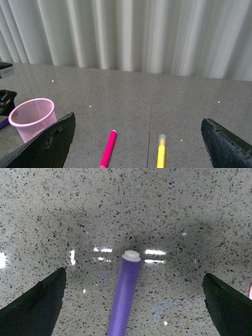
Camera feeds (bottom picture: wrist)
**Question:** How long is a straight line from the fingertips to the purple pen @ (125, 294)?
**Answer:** 0.033 m.

